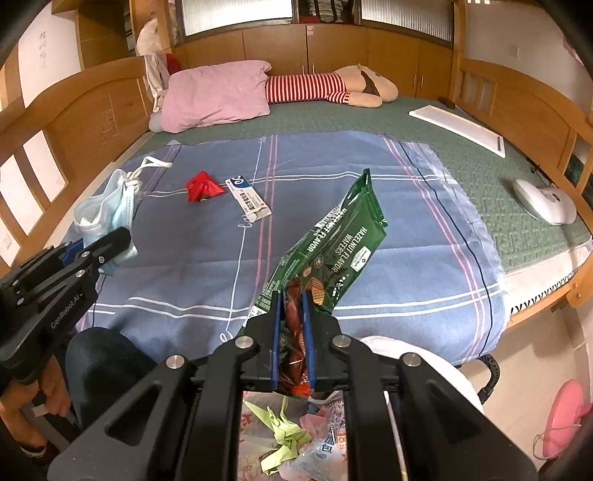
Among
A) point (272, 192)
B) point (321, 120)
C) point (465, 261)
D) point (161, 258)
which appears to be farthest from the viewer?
point (321, 120)

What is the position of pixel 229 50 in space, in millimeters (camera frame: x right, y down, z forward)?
(-396, -1174, 1003)

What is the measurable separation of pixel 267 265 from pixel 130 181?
0.221 meters

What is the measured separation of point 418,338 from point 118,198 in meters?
0.355

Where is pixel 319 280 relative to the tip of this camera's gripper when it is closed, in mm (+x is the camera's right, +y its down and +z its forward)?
(15, -11, 13)

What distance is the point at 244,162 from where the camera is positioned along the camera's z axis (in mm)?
549

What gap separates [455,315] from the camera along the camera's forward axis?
0.252m

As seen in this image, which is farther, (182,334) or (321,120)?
(321,120)

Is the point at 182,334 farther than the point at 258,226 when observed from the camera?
No

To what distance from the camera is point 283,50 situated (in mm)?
1030

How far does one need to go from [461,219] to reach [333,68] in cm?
128.4

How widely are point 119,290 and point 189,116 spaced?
0.795 metres

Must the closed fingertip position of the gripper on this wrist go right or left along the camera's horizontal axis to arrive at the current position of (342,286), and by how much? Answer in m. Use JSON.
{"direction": "right", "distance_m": 0.033}

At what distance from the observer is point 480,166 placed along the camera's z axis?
531 millimetres

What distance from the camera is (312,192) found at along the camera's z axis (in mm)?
444

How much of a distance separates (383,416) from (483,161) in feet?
2.876

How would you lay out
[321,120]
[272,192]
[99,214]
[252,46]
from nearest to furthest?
[99,214] → [272,192] → [321,120] → [252,46]

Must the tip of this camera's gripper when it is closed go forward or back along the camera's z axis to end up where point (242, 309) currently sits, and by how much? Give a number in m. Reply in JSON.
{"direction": "forward", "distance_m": 0.152}

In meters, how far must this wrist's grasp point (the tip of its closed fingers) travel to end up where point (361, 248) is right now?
0.061

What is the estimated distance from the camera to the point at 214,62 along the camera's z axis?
1.048 m

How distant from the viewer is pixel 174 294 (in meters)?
0.295

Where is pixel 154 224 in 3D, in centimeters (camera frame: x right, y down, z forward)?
(-29.1, -3.3, 41.2)

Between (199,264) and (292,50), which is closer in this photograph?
(199,264)

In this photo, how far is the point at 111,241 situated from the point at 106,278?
0.990 feet

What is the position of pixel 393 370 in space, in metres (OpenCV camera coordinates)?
(0.036, 0.047, 0.067)

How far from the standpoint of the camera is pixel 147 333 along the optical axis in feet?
0.831

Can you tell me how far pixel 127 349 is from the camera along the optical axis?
0.213m
